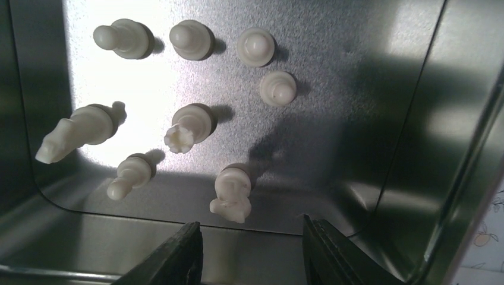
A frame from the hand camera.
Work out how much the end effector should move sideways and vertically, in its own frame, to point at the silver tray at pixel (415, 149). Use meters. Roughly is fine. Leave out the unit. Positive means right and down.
[+0.07, -0.02]
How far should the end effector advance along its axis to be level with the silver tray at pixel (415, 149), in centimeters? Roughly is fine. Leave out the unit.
3
